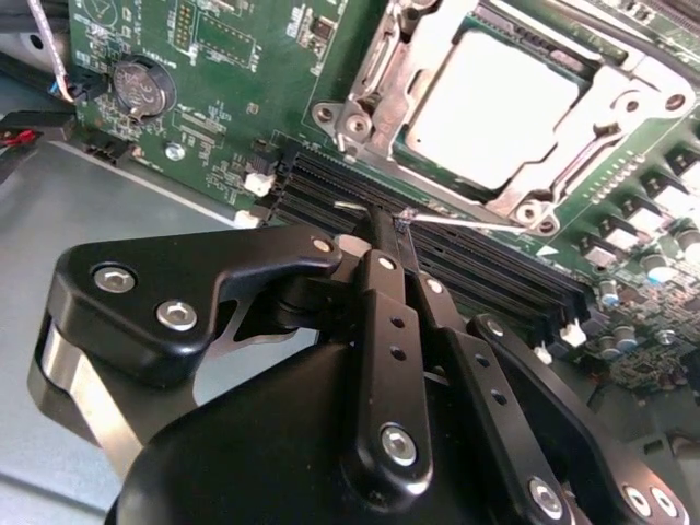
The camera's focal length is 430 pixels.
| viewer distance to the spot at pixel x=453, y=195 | 16.3 centimetres |
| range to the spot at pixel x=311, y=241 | 11.3 centimetres |
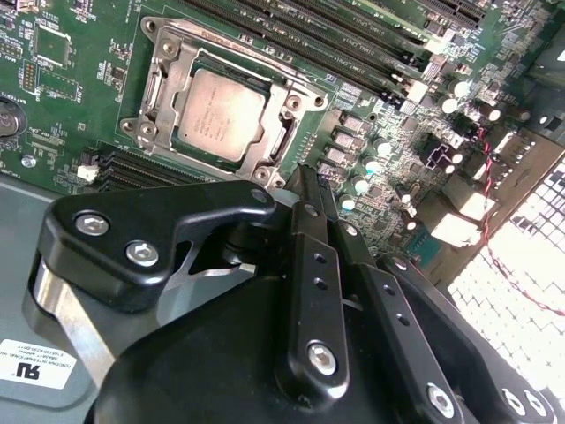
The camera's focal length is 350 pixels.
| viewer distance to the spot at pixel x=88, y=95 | 19.2 centimetres |
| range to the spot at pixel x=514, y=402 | 7.8 centimetres |
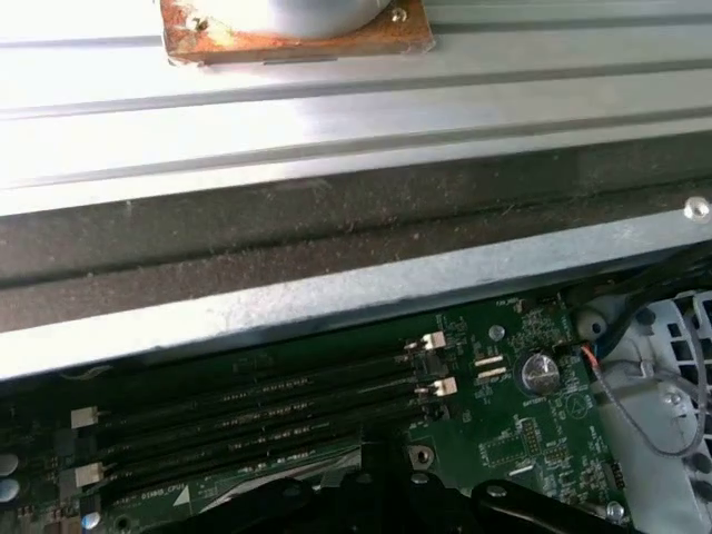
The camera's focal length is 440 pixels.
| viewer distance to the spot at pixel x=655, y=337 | 25.4 centimetres |
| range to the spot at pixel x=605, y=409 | 23.7 centimetres |
